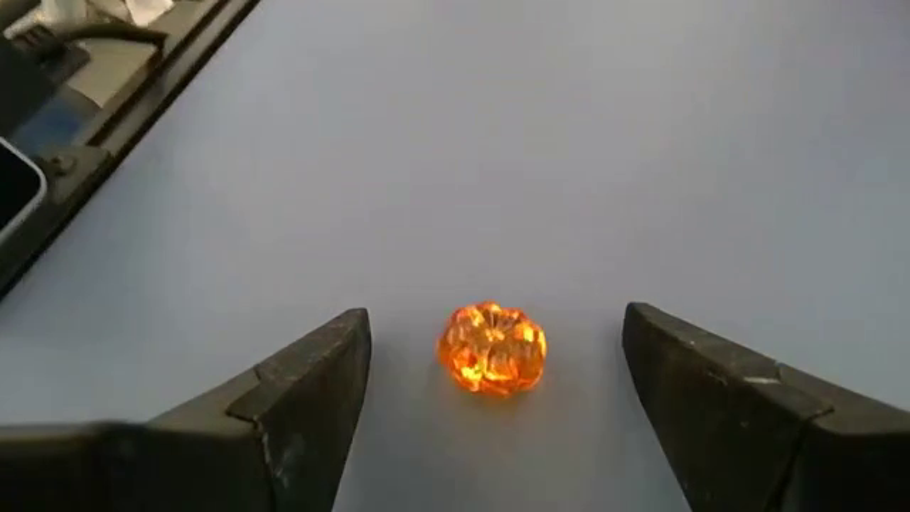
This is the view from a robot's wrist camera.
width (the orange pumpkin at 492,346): 2.3 cm.
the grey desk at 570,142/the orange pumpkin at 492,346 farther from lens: The grey desk.
